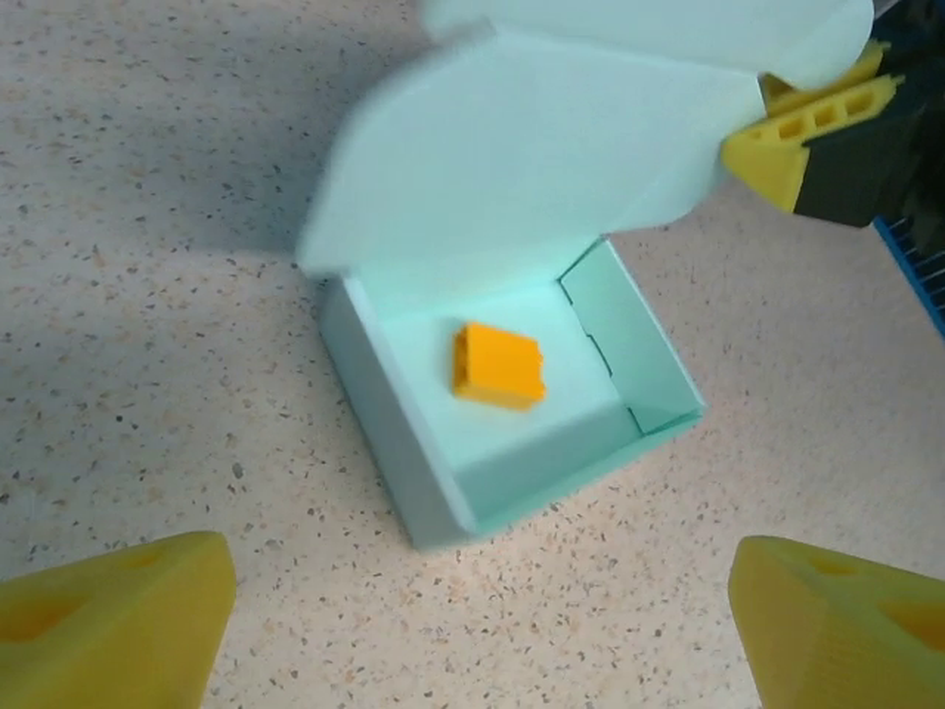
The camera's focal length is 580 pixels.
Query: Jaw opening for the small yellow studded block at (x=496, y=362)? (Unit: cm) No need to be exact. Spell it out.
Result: four centimetres
